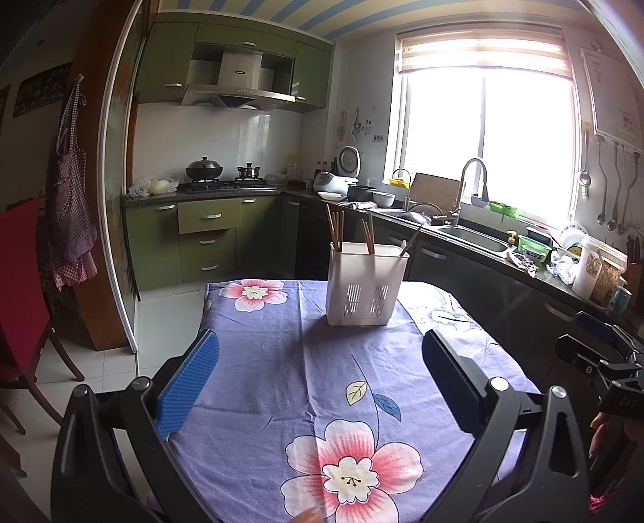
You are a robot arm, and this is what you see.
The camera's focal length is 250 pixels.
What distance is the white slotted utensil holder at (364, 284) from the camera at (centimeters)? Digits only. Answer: 45.1
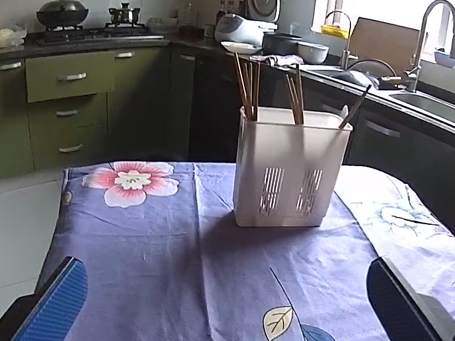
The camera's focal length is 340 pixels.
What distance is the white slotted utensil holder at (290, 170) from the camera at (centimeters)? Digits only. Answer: 44.0
